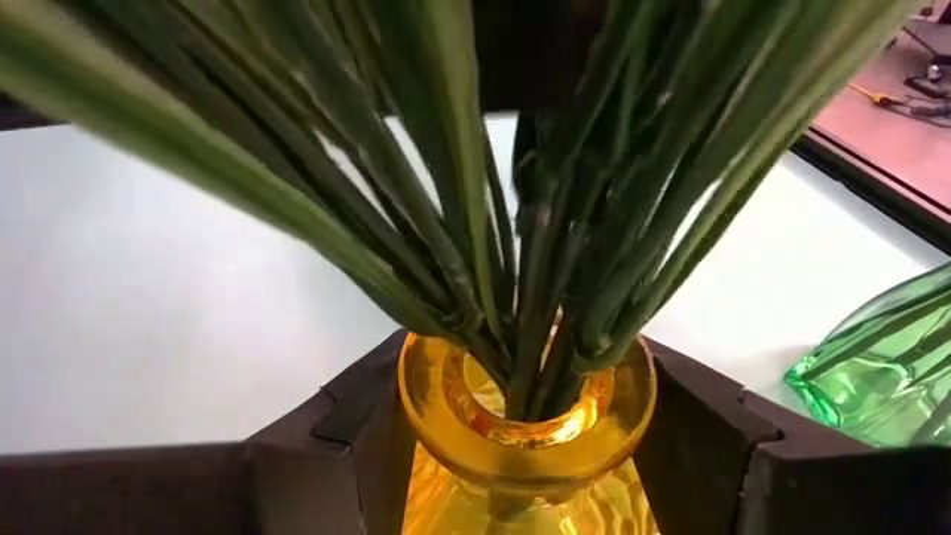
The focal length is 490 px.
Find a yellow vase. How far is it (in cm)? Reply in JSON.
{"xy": [523, 433], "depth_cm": 8.3}
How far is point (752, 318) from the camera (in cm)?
23.5
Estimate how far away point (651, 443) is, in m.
0.087
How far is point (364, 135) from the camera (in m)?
0.058
